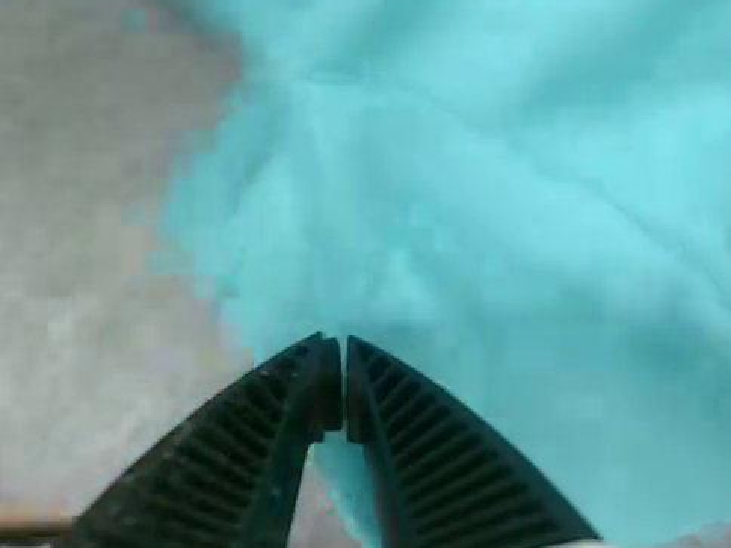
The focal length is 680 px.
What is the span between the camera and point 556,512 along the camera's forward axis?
0.088 metres

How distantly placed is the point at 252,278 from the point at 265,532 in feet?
0.206

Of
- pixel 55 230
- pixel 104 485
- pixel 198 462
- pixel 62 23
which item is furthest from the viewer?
pixel 104 485

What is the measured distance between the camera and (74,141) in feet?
0.450

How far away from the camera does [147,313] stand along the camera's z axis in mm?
155

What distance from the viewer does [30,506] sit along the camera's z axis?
0.185 metres

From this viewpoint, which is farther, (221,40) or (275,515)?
(221,40)

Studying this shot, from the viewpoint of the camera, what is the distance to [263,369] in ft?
0.400

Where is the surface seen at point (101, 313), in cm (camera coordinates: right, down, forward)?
(-5.9, 0.9, 15.6)

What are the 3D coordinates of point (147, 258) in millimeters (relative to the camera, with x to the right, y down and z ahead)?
(-47, -3, 149)

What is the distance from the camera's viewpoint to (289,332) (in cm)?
15.2

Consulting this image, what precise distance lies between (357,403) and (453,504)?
0.036m

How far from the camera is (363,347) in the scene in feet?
0.437

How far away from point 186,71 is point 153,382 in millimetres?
74

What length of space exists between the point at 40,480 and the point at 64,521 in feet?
0.050

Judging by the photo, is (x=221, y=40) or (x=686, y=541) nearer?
(x=221, y=40)

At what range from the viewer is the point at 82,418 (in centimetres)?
17.0

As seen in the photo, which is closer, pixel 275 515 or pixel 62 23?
pixel 275 515

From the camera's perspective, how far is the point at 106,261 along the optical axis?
5.89 inches

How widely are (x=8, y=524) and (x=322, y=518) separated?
86mm

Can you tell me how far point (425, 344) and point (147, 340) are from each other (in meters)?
0.064

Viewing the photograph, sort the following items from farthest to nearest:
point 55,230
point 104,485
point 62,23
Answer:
point 104,485 → point 55,230 → point 62,23

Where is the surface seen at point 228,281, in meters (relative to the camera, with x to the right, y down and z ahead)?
(-0.030, 0.002, 0.149)
